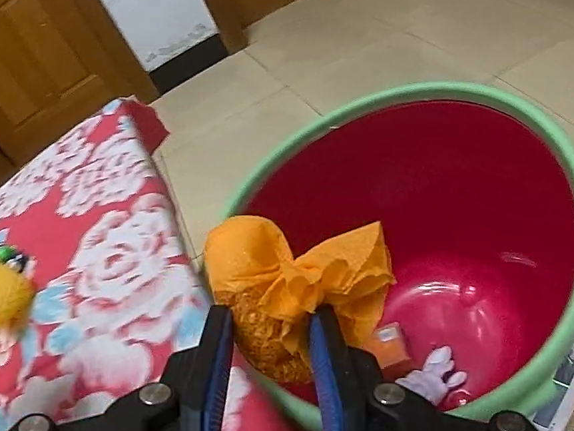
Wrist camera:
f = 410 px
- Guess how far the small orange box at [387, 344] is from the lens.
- 37.5 cm
